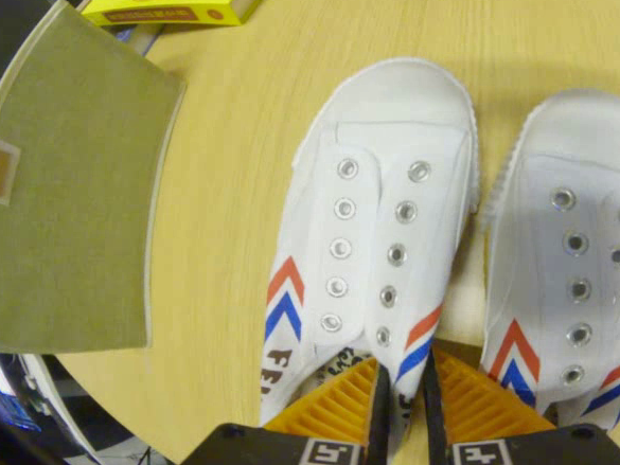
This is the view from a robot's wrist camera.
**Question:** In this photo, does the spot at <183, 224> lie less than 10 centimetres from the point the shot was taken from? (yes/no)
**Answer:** no

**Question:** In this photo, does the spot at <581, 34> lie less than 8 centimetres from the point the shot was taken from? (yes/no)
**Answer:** no

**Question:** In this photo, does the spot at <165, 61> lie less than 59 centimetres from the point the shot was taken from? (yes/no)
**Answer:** yes

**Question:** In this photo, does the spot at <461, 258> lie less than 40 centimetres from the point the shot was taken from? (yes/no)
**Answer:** yes

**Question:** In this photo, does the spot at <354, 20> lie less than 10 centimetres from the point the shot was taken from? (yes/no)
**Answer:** no

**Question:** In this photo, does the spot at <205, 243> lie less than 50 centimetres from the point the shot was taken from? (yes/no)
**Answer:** yes

